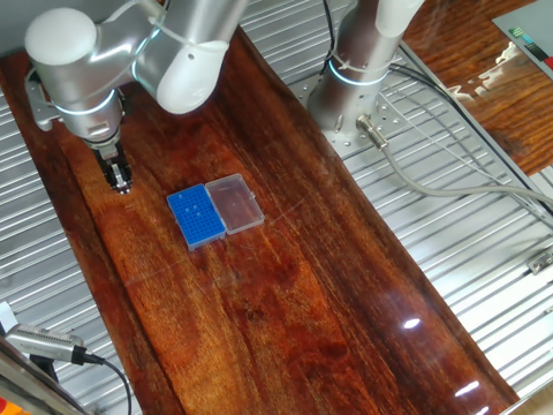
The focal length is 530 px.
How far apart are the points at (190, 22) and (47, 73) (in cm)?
20.7
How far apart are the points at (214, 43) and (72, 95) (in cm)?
22.1
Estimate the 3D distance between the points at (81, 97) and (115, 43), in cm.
10.0
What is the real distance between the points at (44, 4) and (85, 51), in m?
0.08
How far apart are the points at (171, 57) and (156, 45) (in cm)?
3.2
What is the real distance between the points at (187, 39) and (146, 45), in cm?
7.2
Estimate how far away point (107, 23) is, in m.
0.72
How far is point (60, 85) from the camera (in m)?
0.74
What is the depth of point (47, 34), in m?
0.67
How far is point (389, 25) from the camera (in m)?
0.94
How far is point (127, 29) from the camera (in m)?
0.72
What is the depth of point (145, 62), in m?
0.73
